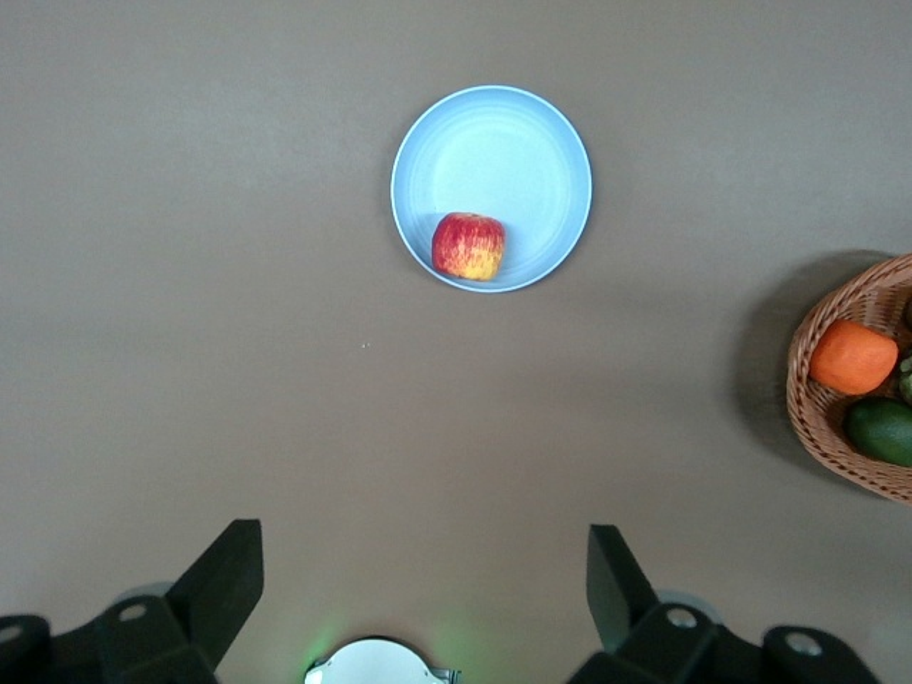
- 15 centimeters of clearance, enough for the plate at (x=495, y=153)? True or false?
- False.
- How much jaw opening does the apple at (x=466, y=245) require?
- roughly 6.7 centimeters
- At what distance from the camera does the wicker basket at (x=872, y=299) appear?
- Depth: 57.7 centimeters.
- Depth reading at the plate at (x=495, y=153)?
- I'd estimate 55.5 centimeters.
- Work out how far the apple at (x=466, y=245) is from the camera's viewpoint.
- That's 51.9 centimeters.
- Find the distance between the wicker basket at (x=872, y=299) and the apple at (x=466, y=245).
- My estimate is 43.5 centimeters.
